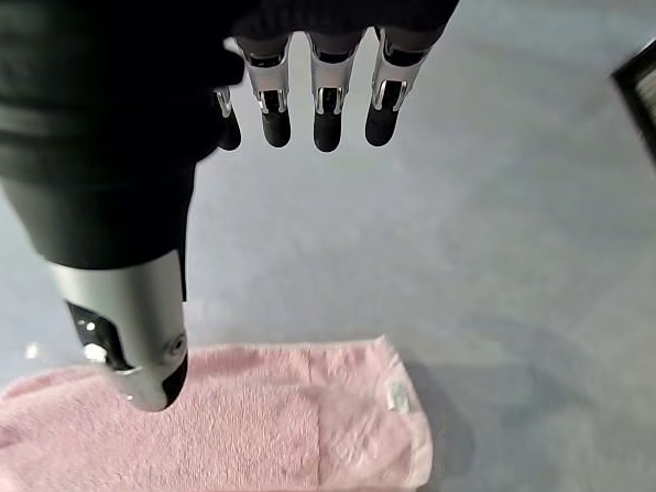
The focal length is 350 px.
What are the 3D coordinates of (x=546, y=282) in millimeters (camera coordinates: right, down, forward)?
(302, 52, 503)

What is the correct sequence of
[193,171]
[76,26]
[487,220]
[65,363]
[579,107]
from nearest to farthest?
[76,26]
[193,171]
[65,363]
[487,220]
[579,107]

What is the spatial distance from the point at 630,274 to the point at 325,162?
47.8 centimetres

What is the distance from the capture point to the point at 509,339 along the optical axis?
454 mm

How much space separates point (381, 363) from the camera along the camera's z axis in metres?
0.370

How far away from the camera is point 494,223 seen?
0.527 m

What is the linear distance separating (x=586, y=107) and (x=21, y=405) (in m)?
0.919

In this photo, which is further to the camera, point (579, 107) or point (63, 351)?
point (579, 107)

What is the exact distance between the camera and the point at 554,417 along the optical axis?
424mm

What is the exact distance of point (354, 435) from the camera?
0.981 ft

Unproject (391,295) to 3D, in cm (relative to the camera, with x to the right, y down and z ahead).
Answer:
(8.0, 6.4, 44.6)

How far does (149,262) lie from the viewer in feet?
0.230

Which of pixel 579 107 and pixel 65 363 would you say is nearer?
pixel 65 363

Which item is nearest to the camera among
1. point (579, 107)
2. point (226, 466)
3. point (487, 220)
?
point (226, 466)

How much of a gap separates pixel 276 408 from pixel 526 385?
1.045 ft

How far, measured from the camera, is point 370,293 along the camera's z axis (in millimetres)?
442

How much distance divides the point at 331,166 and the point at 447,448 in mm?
385

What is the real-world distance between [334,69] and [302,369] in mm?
294

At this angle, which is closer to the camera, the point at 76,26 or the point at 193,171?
the point at 76,26

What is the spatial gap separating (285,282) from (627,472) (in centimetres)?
46.7

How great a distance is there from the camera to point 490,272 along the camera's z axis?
0.491 metres

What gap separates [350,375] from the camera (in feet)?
1.177

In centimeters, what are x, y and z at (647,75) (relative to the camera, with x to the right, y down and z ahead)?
(58.2, -31.0, 68.6)
